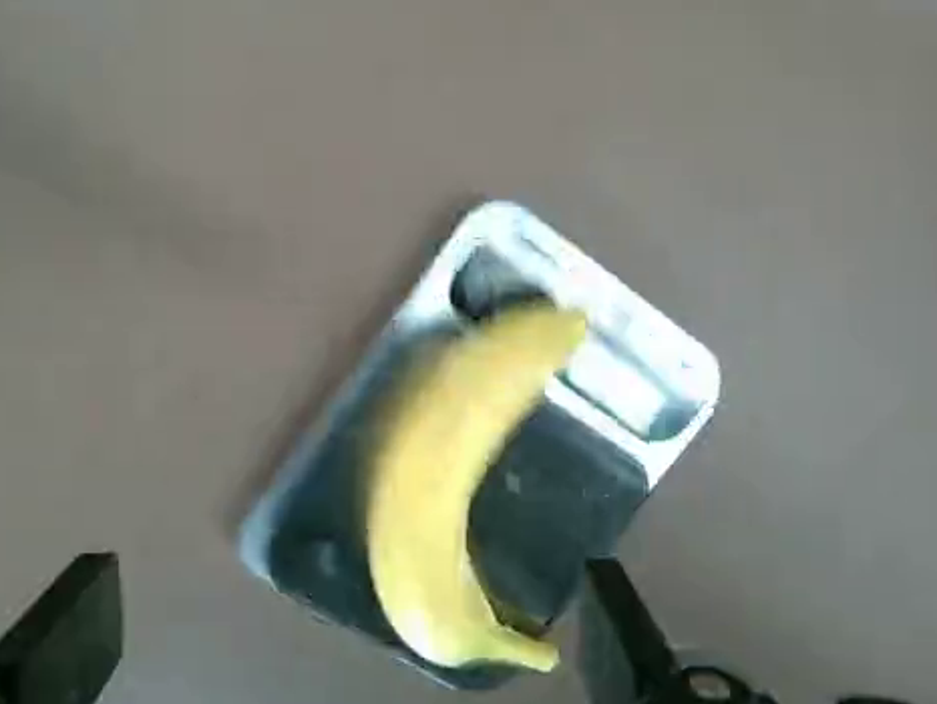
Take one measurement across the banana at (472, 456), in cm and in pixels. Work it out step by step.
Physical span ≈ 14.7 cm
Edges: (455, 665), (484, 324)
Span in pixels = √((484 - 455)² + (665 - 324)²) = 342 px
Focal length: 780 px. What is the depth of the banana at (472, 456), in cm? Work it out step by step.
Depth = focal length · physical span / span in pixels = 780 · 14.7 / 342 = 33.5 cm
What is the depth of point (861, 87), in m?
0.354
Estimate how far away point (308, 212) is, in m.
0.342
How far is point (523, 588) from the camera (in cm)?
37.5
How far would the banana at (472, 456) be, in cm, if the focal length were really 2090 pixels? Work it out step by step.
Depth = focal length · physical span / span in pixels = 2090 · 14.7 / 342 = 89.8 cm
